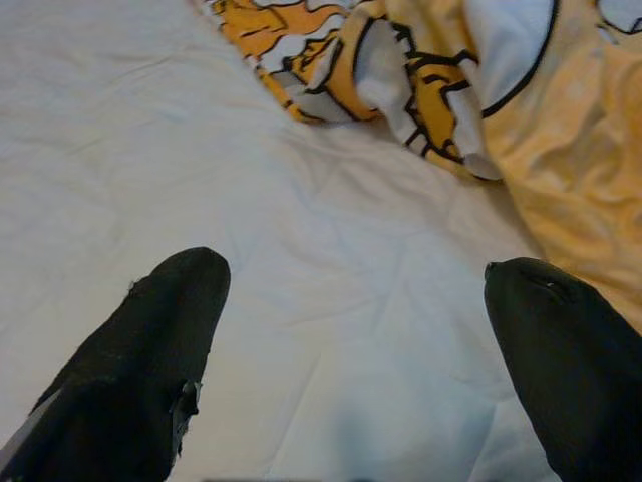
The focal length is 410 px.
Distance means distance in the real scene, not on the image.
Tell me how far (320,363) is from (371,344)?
38 mm

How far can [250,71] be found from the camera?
53.3cm

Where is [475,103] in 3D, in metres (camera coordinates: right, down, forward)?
(0.115, -0.105, 0.310)

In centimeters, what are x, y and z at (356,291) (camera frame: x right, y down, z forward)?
(2.5, 3.8, 31.7)

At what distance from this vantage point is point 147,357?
6.4 centimetres

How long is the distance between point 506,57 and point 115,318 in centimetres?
29.1

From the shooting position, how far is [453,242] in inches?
13.10

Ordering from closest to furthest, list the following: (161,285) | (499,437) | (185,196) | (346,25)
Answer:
(161,285), (499,437), (346,25), (185,196)

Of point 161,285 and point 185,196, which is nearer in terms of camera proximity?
point 161,285

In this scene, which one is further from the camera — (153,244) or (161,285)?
(153,244)

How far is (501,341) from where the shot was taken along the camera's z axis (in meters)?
0.09

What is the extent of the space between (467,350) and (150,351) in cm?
26.3

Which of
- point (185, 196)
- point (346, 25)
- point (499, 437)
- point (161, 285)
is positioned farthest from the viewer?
point (185, 196)

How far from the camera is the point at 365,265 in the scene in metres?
0.33

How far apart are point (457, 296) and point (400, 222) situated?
81 mm

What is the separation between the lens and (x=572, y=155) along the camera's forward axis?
0.28 meters

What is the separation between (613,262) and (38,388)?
41.2 centimetres

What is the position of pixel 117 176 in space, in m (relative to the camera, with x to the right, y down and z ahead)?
(-0.219, -0.071, 0.439)

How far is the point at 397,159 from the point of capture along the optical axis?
0.40 m

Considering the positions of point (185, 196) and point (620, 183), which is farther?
point (185, 196)

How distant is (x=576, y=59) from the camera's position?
276 millimetres

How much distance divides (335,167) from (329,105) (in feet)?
0.25

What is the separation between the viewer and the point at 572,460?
6.9 centimetres
